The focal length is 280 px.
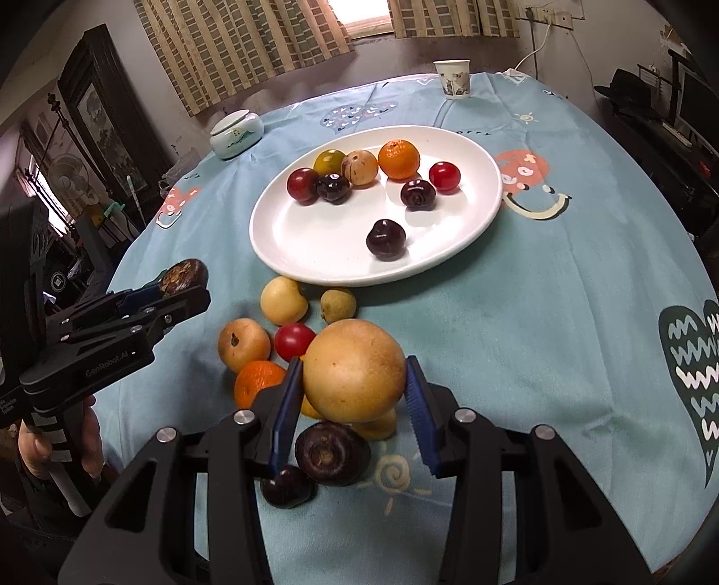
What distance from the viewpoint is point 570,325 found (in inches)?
5.83

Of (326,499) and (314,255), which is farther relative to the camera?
(314,255)

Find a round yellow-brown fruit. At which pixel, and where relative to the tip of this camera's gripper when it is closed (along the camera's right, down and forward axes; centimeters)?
[355, 371], offset (-0.1, -0.8, -2.9)

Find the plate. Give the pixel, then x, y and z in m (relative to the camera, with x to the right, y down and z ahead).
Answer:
(314, 243), at (-0.040, -0.050, 0.263)

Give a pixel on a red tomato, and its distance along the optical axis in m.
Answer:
(294, 339), 0.182 m

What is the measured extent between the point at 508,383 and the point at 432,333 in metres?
0.062

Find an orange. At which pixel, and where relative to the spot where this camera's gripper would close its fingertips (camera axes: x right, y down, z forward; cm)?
[398,159], offset (4.2, -17.5, 12.9)

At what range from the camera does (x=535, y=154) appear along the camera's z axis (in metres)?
0.254

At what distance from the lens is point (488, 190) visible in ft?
0.704

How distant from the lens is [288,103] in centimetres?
105.0

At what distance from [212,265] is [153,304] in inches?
7.24

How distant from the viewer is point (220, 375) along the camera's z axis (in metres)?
0.210

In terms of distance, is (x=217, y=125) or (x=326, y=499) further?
(x=217, y=125)

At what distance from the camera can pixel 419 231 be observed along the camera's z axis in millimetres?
234

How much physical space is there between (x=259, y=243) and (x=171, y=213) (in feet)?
1.217

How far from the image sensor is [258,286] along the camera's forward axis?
0.846 ft

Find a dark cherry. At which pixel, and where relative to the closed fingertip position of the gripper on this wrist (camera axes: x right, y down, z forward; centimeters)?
(286, 487), offset (-4.2, 7.6, 0.0)

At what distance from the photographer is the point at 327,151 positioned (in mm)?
296

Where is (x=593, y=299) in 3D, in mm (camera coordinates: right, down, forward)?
(177, 4, 149)

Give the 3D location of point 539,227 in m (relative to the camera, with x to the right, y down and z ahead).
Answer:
(0.162, -0.059, 0.201)

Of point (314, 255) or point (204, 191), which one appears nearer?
point (314, 255)

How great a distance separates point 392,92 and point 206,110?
46.21 inches
